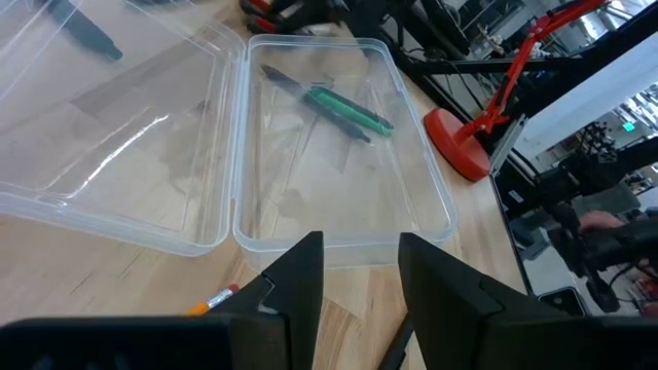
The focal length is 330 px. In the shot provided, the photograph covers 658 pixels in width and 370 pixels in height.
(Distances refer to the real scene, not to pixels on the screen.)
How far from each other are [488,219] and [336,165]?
1.048ft

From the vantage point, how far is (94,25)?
224mm

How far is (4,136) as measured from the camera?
15.4cm

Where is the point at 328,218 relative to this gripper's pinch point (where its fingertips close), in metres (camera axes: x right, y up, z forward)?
(-0.013, -0.005, 0.161)

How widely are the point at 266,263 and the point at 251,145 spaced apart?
9.9cm

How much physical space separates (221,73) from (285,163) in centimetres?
9.8

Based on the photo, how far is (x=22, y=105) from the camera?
0.545 ft

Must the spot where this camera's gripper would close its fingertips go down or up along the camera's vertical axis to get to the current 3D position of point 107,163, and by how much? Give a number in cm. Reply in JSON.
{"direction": "up", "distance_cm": 3.2}

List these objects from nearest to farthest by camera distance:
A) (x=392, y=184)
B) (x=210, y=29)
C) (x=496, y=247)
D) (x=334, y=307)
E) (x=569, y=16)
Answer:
(x=334, y=307), (x=210, y=29), (x=392, y=184), (x=496, y=247), (x=569, y=16)

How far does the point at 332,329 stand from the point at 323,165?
145 mm

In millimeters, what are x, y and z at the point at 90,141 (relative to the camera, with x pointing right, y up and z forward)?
(-131, 26, 179)

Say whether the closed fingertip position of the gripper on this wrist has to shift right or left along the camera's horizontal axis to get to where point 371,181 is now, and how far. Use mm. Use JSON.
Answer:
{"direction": "right", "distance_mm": 31}

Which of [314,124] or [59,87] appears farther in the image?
[314,124]

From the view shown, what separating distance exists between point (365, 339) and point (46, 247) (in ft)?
0.61

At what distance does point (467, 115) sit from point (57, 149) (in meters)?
0.75

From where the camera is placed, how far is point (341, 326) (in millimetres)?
219

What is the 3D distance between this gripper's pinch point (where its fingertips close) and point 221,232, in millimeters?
118

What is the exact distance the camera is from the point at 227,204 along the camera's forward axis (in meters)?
0.21

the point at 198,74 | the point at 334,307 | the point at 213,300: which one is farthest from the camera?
the point at 198,74

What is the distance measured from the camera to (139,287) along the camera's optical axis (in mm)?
155

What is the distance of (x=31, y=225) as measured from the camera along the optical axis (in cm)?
14.1

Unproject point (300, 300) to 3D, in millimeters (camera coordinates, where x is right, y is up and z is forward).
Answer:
(-6, -23, 68)

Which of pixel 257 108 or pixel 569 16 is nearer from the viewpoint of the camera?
pixel 257 108

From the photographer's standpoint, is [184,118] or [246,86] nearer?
[184,118]

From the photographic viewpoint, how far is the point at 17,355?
3.6 centimetres

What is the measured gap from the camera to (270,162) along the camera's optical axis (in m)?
0.26

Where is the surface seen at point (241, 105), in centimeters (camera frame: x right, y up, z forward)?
(-7.4, 6.8, 27.1)
